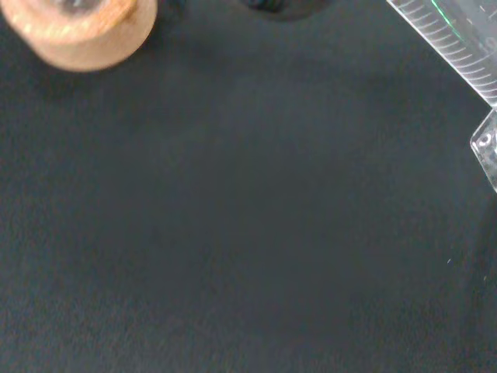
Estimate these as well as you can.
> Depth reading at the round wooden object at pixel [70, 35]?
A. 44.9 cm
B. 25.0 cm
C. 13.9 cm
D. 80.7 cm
B
